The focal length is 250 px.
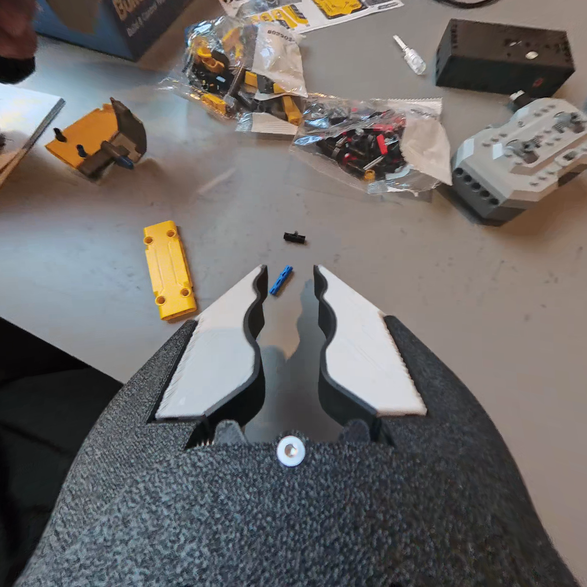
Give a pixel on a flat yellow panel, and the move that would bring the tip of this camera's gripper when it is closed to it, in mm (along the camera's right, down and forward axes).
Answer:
(168, 270), offset (-86, -2, 18)

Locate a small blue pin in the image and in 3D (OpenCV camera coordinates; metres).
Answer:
[281, 280], at (-0.008, -0.009, 0.169)

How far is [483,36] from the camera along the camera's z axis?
0.23 m

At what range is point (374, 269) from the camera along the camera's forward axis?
178mm

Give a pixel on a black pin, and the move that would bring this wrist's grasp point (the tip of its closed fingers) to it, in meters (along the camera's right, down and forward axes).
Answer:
(294, 237), offset (0.001, -0.027, 0.028)

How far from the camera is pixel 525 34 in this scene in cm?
22.5

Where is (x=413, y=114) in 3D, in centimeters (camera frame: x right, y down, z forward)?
(8.9, -13.3, 18.2)

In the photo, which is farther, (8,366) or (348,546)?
(8,366)

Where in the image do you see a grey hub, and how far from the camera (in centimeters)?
(521, 159), 16.2 centimeters

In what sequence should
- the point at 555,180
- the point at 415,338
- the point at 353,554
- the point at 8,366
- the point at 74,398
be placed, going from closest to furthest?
1. the point at 353,554
2. the point at 415,338
3. the point at 555,180
4. the point at 74,398
5. the point at 8,366

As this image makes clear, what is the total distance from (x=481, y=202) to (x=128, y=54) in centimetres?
35.3

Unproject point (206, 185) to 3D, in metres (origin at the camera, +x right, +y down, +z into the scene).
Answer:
(-0.071, -0.089, 0.203)

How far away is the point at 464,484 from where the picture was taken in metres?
0.05

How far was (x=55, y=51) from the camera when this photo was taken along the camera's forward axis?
25.7cm

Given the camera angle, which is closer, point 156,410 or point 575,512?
point 156,410

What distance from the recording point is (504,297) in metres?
0.17

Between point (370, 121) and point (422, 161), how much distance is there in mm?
69

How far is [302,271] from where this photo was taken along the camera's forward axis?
178 millimetres

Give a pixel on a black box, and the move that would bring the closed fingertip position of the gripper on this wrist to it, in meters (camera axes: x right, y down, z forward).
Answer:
(505, 57), offset (0.185, -0.192, 0.062)

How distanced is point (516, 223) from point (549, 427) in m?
0.14

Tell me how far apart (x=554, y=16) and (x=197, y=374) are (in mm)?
502

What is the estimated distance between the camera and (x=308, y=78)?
0.24 m

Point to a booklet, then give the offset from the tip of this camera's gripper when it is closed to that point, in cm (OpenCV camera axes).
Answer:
(19, 127), offset (-24.5, -13.5, 6.8)
